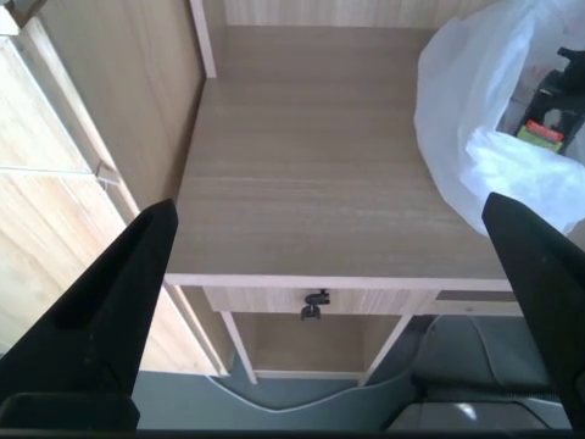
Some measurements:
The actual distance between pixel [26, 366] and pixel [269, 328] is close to 37.7 inches.
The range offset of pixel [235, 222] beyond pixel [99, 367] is 14.9 inches.
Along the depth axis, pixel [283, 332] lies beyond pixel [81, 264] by 19.1 inches.
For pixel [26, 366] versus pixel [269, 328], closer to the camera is pixel [26, 366].
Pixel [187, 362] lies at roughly 34.7 inches from the camera.
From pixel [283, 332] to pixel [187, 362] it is 9.5 inches.
